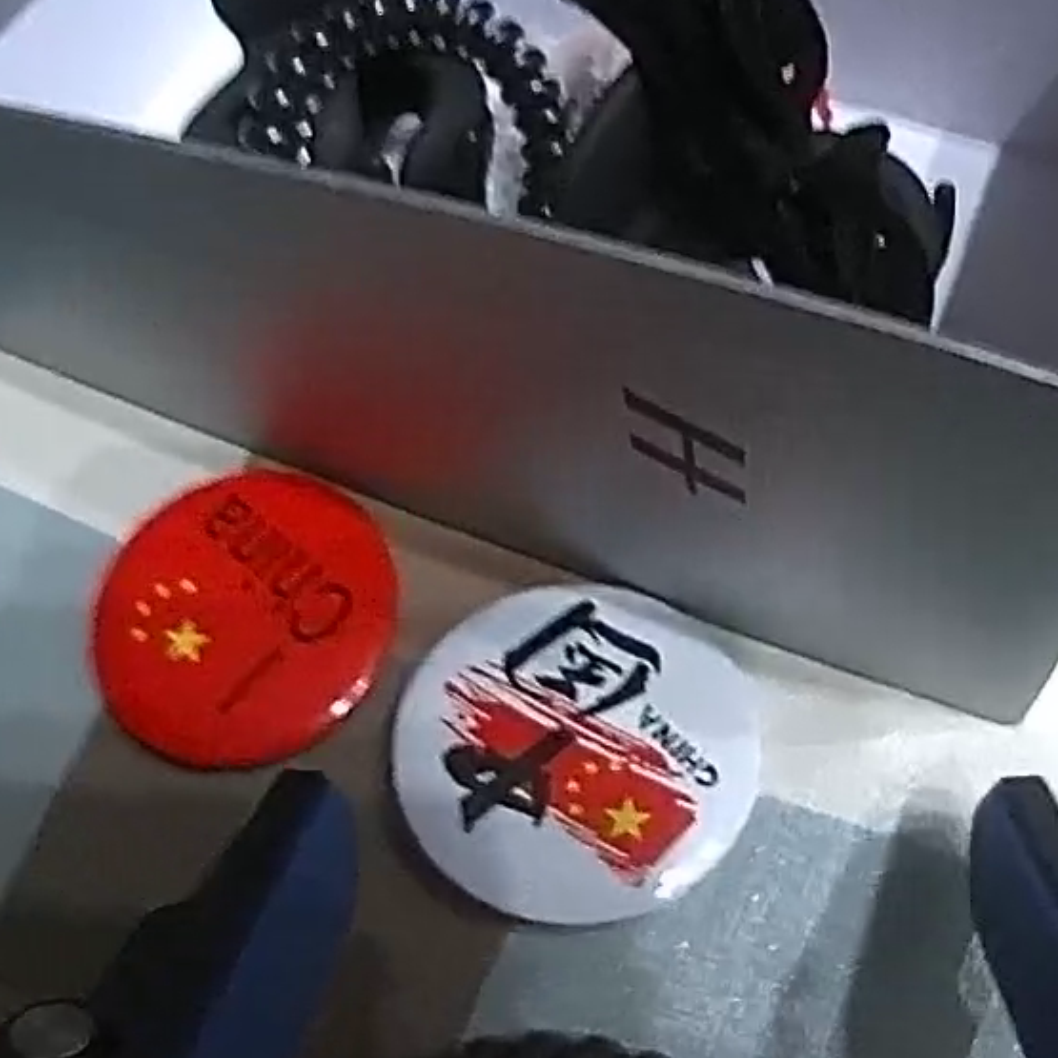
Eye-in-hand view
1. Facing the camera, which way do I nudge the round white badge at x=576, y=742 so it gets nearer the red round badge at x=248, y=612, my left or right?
right
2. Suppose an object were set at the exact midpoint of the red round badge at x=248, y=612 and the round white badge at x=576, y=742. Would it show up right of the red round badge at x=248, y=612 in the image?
yes
